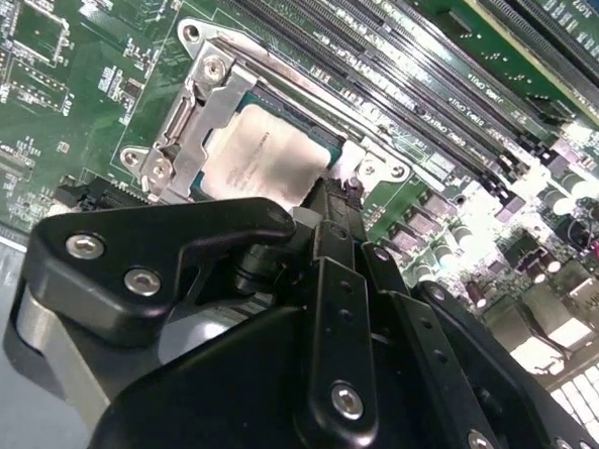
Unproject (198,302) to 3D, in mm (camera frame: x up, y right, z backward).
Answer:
(-19, -25, -98)

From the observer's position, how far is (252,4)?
0.439ft

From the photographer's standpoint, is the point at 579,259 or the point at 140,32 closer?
the point at 140,32

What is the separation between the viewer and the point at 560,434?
0.080 meters

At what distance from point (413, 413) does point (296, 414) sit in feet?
0.084

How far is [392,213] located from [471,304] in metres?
0.071

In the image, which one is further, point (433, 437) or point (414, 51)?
point (414, 51)

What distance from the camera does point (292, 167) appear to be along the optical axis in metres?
0.158

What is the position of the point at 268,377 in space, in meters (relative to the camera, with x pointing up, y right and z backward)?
(-0.026, -0.005, -0.068)

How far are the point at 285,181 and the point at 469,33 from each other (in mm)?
81

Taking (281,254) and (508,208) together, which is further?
(508,208)

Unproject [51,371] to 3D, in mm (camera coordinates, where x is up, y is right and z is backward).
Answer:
(-28, -46, -75)

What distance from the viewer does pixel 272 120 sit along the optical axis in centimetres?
14.9

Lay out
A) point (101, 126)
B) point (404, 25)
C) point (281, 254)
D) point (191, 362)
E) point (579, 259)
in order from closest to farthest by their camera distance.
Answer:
point (191, 362), point (281, 254), point (404, 25), point (101, 126), point (579, 259)

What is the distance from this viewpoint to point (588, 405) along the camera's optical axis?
0.168 metres

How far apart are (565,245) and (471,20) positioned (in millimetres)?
123

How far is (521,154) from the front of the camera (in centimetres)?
15.2

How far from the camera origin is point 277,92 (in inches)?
5.73

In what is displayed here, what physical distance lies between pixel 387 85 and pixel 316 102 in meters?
0.027

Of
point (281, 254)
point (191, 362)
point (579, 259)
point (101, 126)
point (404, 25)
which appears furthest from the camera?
point (579, 259)

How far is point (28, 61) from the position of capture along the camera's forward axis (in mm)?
146

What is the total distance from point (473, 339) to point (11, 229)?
7.70 inches

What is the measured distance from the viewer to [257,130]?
150mm
